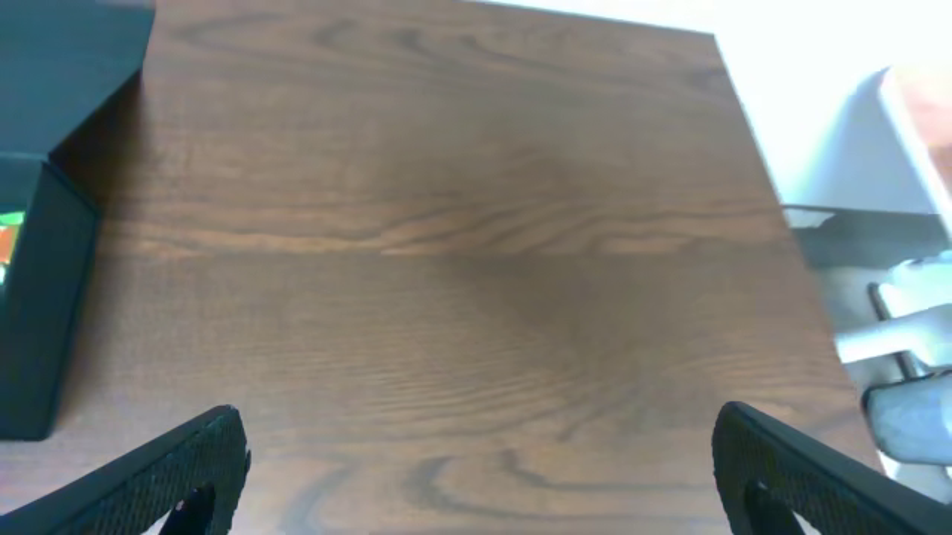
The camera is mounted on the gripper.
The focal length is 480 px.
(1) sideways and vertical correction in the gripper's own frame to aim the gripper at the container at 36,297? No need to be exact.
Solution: left: 11 inches; down: 3 inches
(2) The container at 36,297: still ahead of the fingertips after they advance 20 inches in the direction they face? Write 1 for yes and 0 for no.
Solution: 0
